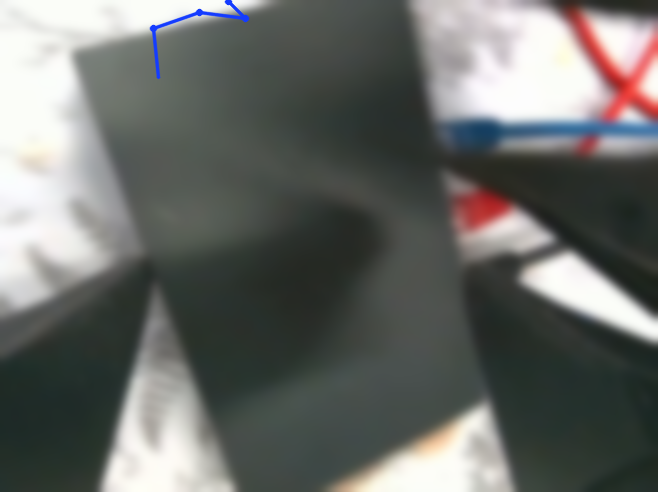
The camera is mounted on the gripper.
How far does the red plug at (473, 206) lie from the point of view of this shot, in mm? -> about 207 millimeters
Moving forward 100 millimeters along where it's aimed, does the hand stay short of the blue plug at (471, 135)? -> nope
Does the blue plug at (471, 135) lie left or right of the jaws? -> right
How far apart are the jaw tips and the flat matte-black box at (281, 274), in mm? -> about 17 millimeters
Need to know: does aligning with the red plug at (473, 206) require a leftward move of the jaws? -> nope
